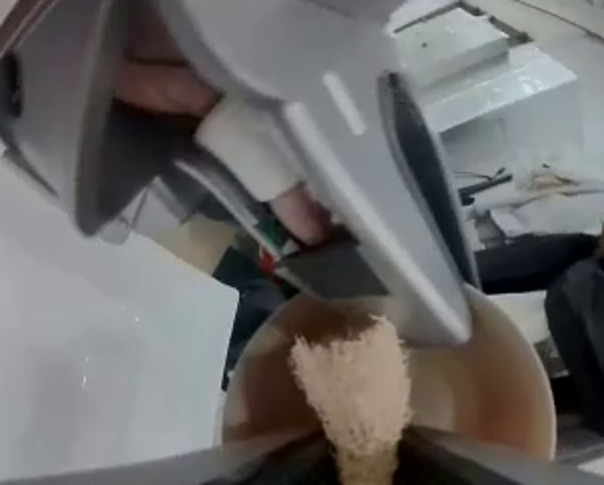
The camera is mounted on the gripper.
Which of the beige scrubbing sponge at (353,390) and point (517,28) is the camera farther from?
point (517,28)
How far is it from the beige scrubbing sponge at (353,390) over to point (591,82)? In centimeters, please.
about 203.4 centimetres
Estimate depth: point (581,178). In centimeters, please.
about 57.2 centimetres
In terms of distance to the camera, which is greater: point (591,82) or point (527,296)?
point (591,82)
So how far away from us is point (353,480) in this picture? In centimeters, please.
about 8.2 centimetres
What's farther from the viewpoint: point (603,82) or point (555,110)?
point (603,82)
